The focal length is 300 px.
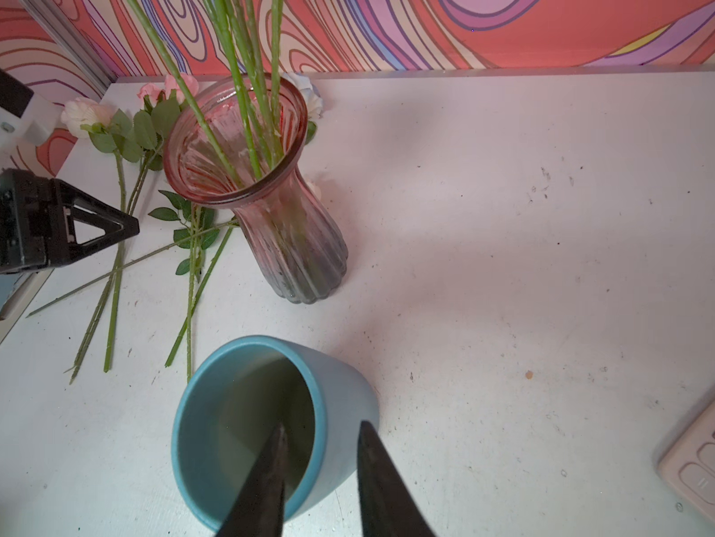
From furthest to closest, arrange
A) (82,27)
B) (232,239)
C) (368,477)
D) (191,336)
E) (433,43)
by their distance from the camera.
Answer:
1. (82,27)
2. (433,43)
3. (232,239)
4. (191,336)
5. (368,477)

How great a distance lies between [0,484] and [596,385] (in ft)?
2.25

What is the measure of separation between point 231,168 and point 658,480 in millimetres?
420

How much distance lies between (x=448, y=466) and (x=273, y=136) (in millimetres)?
311

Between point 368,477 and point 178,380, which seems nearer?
point 368,477

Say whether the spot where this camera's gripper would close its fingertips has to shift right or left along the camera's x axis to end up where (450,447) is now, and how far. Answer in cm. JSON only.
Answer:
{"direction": "right", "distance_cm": 9.9}

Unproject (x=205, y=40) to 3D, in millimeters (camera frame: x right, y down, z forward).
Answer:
(-281, -391, 519)

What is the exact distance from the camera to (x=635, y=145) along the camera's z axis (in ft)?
1.31

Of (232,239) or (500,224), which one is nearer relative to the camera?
(500,224)

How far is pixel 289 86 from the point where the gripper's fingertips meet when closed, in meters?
0.19

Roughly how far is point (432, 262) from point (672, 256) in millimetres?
229

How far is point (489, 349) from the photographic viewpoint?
1.087 feet

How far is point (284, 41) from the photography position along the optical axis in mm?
507

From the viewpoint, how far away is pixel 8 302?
0.39 metres

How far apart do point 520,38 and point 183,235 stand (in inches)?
21.84

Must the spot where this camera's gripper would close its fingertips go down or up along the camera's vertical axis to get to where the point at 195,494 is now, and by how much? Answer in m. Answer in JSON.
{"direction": "down", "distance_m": 0.038}

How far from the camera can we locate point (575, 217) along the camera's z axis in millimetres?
375

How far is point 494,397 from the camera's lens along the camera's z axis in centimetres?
31.5

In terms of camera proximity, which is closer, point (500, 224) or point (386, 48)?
point (500, 224)

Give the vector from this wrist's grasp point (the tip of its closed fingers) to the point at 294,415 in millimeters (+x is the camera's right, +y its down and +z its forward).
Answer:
(-55, 91, 212)

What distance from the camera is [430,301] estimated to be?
355mm

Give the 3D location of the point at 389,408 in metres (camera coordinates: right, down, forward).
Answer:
(0.030, 0.135, 0.318)

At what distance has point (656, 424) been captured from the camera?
29.8 cm

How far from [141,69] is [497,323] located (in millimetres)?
797

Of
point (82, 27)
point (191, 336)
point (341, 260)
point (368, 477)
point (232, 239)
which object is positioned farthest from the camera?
point (82, 27)

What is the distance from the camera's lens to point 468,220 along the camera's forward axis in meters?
0.39

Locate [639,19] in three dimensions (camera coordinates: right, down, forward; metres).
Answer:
(0.347, -0.289, 0.424)
